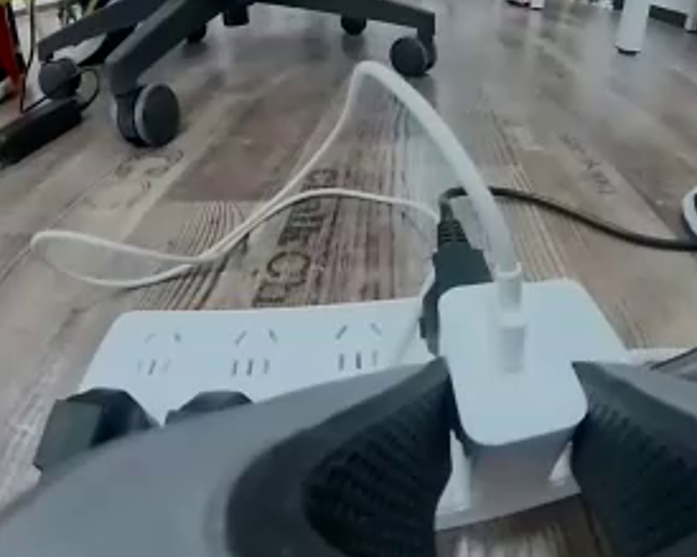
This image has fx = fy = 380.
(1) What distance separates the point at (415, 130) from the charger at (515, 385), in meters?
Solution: 0.341 m
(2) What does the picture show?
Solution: A dark gripper is around a white charger with a cable at a white power strip on a wood-look floor, with the wheeled base of a chair behind.
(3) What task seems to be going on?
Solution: Plugging in or unplugging a charger
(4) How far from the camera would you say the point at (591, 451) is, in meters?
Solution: 0.083 m
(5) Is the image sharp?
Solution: No, somewhat blurry
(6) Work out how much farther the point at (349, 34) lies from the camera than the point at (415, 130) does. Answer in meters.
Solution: 0.401 m
